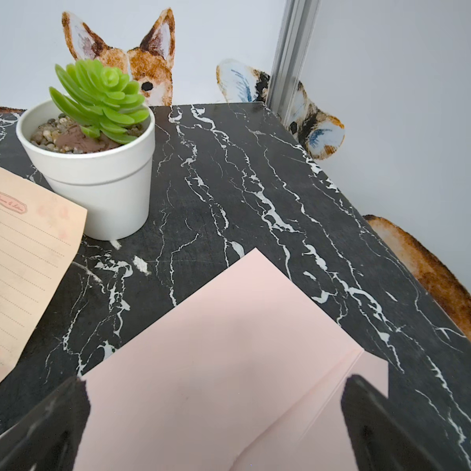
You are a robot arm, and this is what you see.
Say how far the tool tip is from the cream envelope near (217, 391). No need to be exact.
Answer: About 80 millimetres.
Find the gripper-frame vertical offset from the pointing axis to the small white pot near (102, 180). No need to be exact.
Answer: Up: 41 millimetres.
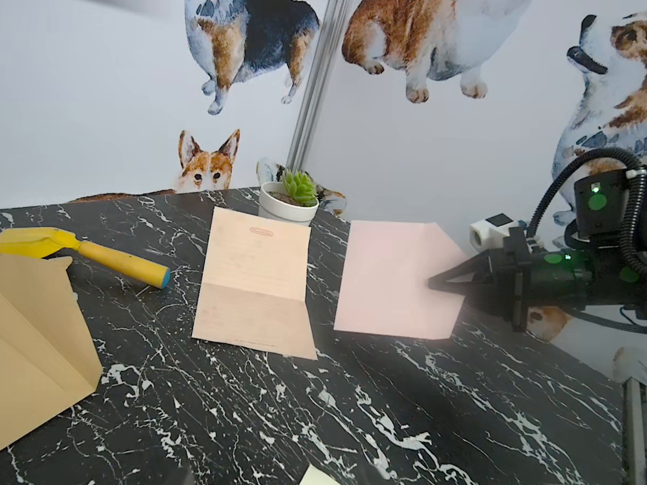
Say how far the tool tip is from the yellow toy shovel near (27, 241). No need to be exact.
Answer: About 406 millimetres.
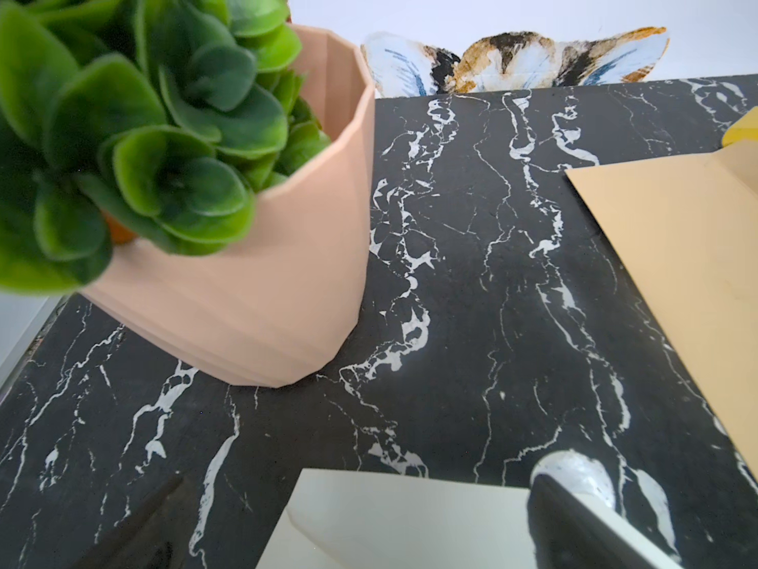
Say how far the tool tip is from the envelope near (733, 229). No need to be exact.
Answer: About 274 millimetres.
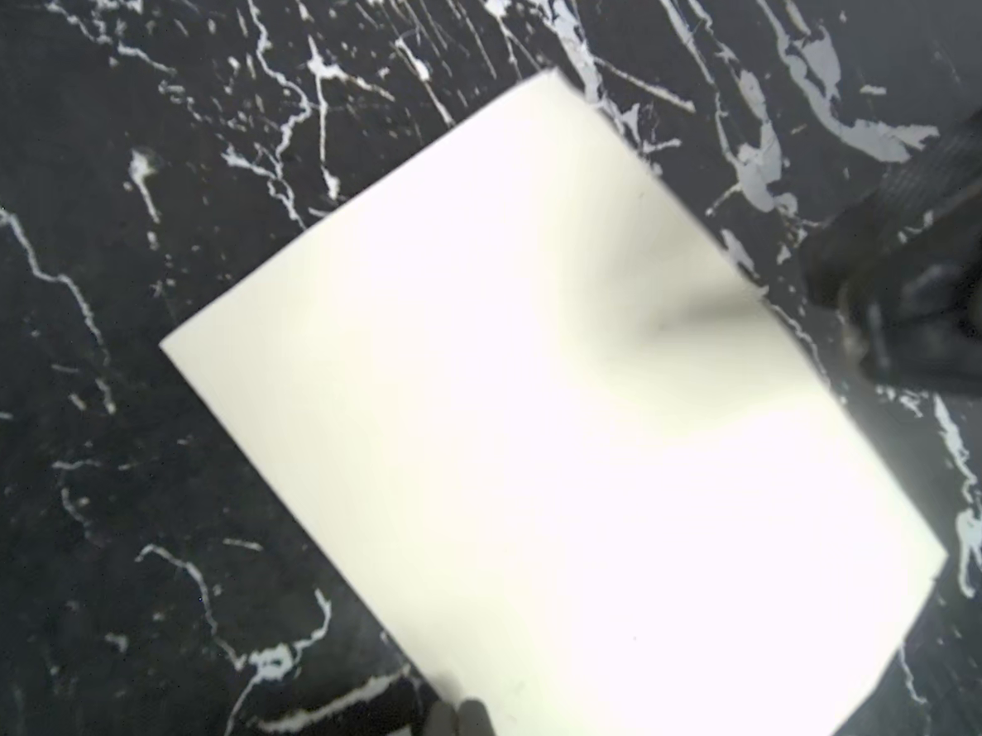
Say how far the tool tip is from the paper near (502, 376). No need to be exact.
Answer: About 62 millimetres.
